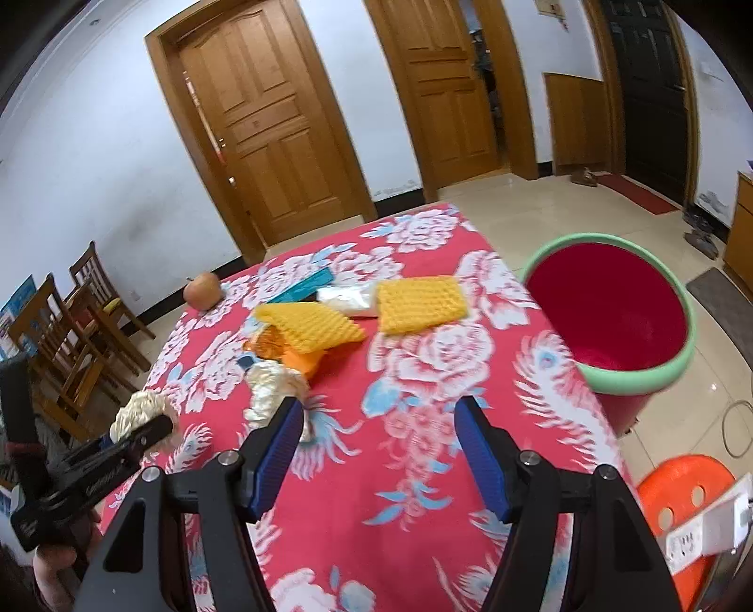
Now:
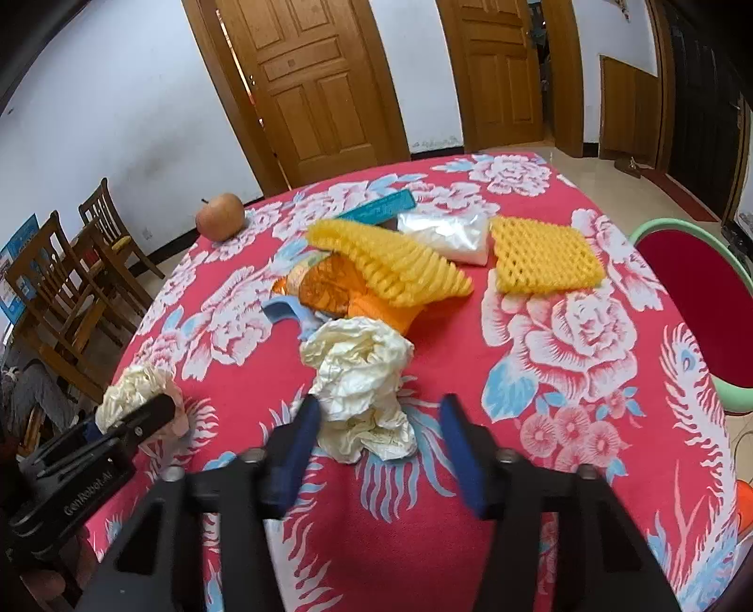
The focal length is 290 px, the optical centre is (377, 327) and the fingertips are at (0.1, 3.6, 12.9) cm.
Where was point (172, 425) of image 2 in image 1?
[171, 438]
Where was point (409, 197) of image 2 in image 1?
[328, 273]
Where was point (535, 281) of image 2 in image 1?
[405, 325]
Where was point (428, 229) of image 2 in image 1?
[335, 297]
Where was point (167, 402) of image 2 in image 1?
[166, 421]
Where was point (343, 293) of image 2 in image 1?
[279, 348]
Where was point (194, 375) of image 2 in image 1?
[194, 410]
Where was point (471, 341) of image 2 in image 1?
[360, 369]
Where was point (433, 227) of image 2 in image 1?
[338, 296]
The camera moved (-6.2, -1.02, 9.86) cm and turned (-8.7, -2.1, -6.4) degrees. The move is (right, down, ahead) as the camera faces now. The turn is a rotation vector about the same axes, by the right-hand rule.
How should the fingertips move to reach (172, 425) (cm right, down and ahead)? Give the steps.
Same point in image 1: (171, 438)
Lens distortion: too large to triangulate
Estimated depth ≈ 14.5 cm
Right of the camera ≈ -13.2 cm
Down from the camera ≈ 6.3 cm
From the fingertips = (right, down, depth) − fingertips = (-13.2, 6.3, 14.5) − (0.1, 3.6, 12.9) = (-13.3, 2.7, 1.6) cm
Would the fingertips close on that exact spot? no
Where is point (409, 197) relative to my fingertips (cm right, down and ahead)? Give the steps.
Same point in image 1: (328, 273)
Lens distortion: small
Without the rotation = (328, 273) rotated by (8.7, 2.1, 6.4) degrees = (346, 221)
Parallax in x = 346 − 409 = -63 px
Pixels from centre = 346 − 377 = -31 px
Depth = (focal length × move right − pixels from centre × move ahead) ÷ parallax = (290 × (-6.2) − (-31) × 9.86) ÷ (-63) = (-1798 − (-305.66)) ÷ (-63) = -1492.34 ÷ (-63) = 23.7 cm
Right of the camera ≈ 2.8 cm
Down from the camera ≈ -11.5 cm
From the fingertips = (right, down, depth) − fingertips = (2.8, -11.5, 23.7) − (0.1, 3.6, 12.9) = (2.7, -15.1, 10.8) cm
Would the fingertips close on that exact spot? no
